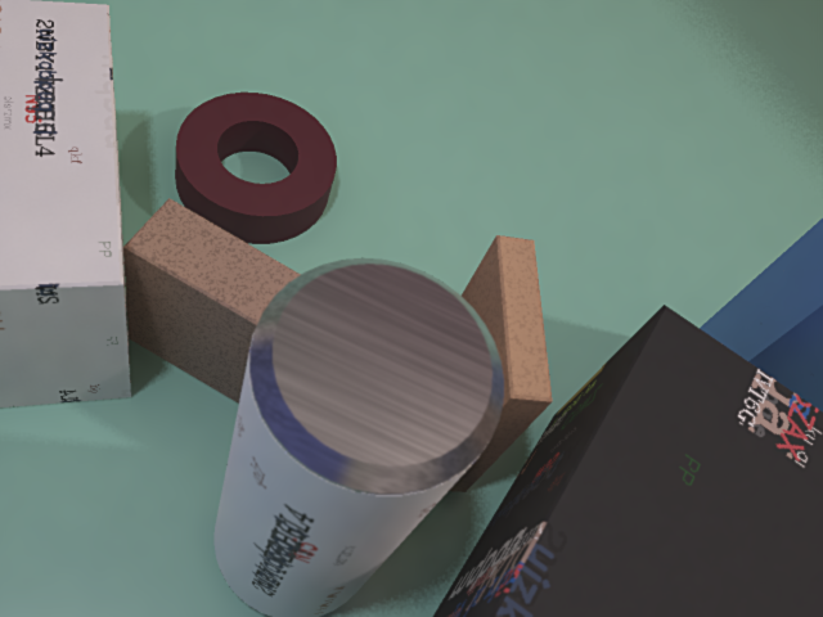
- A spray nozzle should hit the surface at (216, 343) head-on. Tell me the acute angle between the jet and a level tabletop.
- around 0°
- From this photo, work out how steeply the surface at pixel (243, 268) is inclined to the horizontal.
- around 0°
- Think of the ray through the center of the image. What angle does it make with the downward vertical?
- around 34°
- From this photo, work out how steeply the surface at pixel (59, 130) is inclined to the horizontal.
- around 0°
